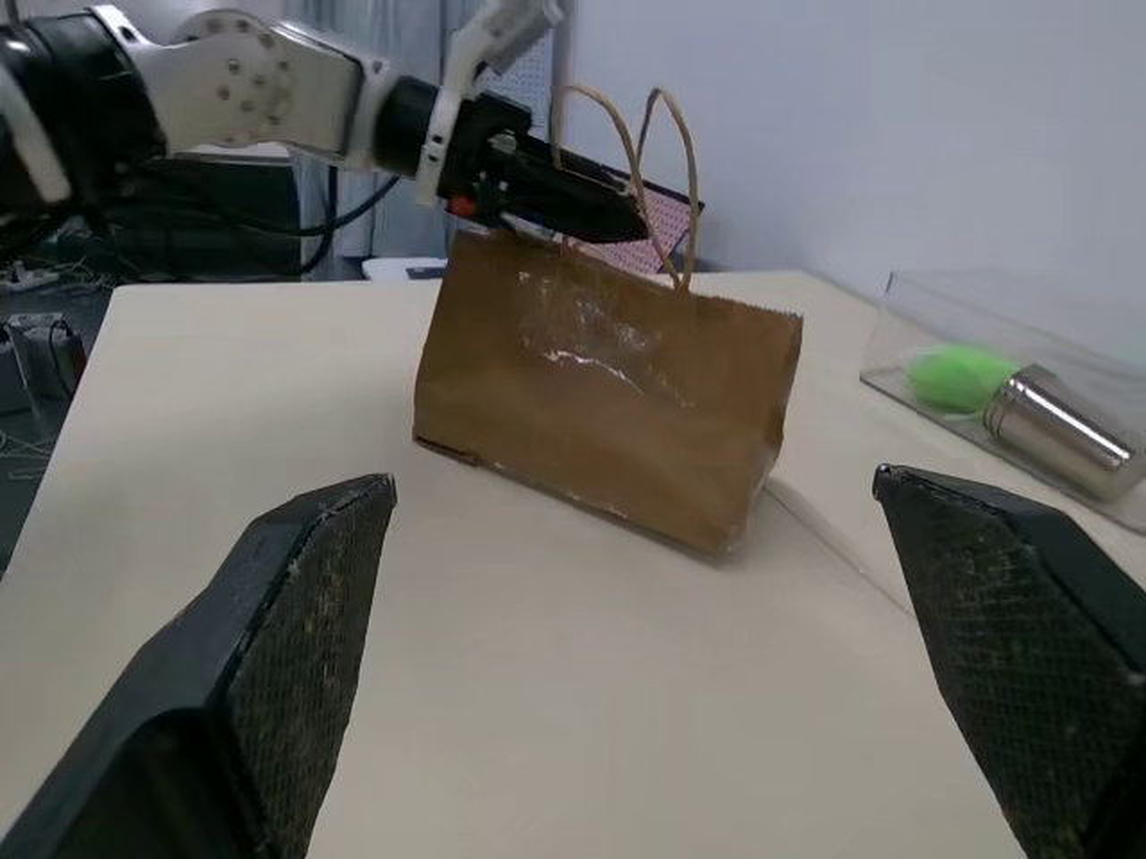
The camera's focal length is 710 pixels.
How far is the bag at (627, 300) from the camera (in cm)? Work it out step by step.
Actual size: about 18.7 cm
Edges: (459, 236), (795, 364)
Size in pixels = sqrt((795 - 459)^2 + (364 - 236)^2) = 360 px
Distance from the camera = focal length * actual size / size in pixels = 710 * 18.7 / 360 = 36.9 cm
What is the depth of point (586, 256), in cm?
36.5
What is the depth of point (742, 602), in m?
0.330
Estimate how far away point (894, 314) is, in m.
0.573
